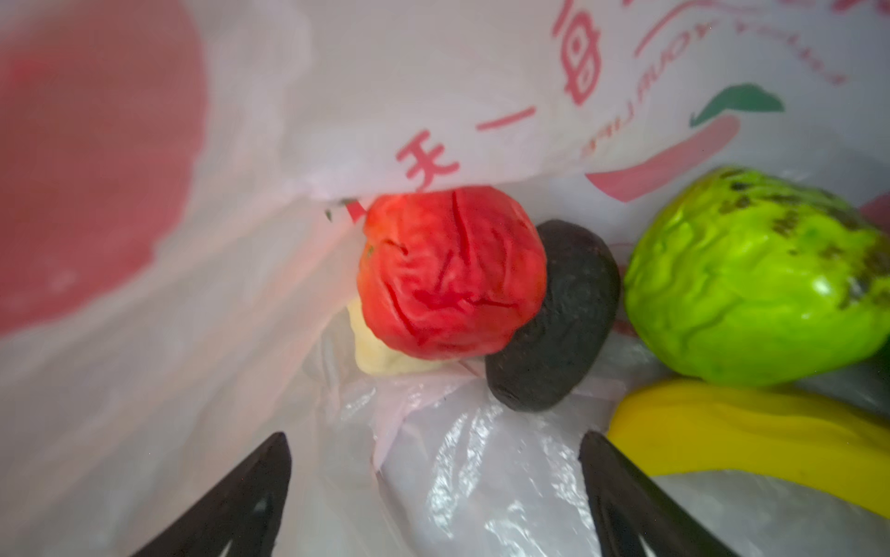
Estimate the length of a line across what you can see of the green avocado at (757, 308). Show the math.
Physical size ≈ 6.5 cm
Endpoints: (757, 171), (757, 385)
Size in pixels = 385 - 171 = 214 px
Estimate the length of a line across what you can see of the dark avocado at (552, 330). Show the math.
Physical size ≈ 8.4 cm
Endpoints: (521, 410), (592, 232)
Size in pixels = √((592 - 521)² + (410 - 232)²) = 192 px
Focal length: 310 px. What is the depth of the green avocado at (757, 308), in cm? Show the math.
Distance from the camera = focal length · physical size / size in pixels = 310 · 6.5 / 214 = 9.4 cm
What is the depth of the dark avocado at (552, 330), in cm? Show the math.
Distance from the camera = focal length · physical size / size in pixels = 310 · 8.4 / 192 = 13.6 cm
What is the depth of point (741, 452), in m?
0.111
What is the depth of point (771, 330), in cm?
9.0
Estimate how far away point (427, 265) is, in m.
0.098
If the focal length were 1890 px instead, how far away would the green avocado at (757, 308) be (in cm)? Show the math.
Distance from the camera = focal length · physical size / size in pixels = 1890 · 6.5 / 214 = 57.4 cm
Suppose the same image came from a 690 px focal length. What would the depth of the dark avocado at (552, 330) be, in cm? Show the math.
Distance from the camera = focal length · physical size / size in pixels = 690 · 8.4 / 192 = 30.2 cm
